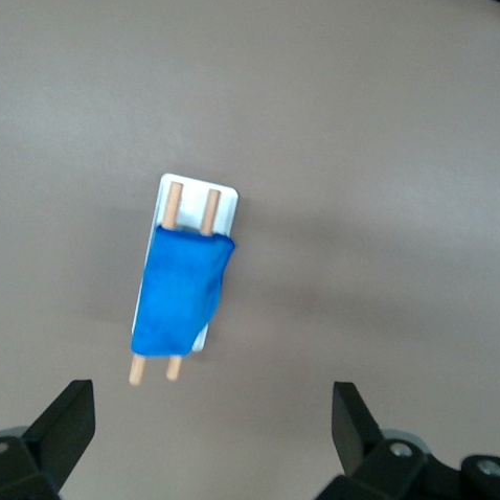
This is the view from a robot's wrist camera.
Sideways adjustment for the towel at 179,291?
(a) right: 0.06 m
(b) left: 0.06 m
b
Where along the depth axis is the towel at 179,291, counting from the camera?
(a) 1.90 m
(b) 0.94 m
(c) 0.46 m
c
